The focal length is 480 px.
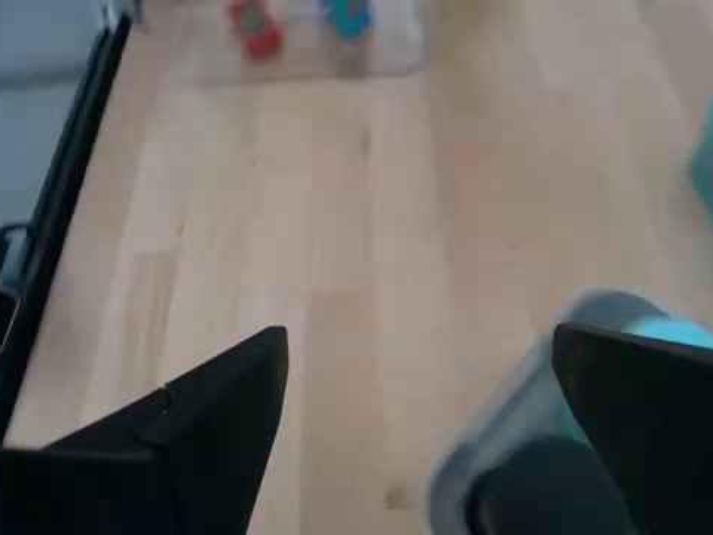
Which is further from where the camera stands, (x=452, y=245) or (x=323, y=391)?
(x=452, y=245)

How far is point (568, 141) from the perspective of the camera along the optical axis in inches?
13.65

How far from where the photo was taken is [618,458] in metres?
0.08

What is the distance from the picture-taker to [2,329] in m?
0.32

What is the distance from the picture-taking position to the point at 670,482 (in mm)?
70

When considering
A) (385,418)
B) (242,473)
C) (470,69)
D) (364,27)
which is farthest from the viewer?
(364,27)

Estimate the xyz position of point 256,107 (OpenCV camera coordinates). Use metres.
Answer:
(-0.083, -0.134, 0.408)

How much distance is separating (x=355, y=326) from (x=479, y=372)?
0.08 m

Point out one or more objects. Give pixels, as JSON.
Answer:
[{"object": "disc", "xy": [658, 330]}]

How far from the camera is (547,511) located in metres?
0.15

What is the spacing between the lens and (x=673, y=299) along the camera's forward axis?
0.28m

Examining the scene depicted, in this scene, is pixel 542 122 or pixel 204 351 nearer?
pixel 204 351

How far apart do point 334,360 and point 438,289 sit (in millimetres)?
80

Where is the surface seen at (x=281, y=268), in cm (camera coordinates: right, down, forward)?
(-5.1, 0.0, 33.4)

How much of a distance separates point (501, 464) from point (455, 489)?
0.104 ft

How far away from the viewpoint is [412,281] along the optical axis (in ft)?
1.03

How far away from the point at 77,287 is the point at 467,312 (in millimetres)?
272

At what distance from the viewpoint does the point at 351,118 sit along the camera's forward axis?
0.39 metres
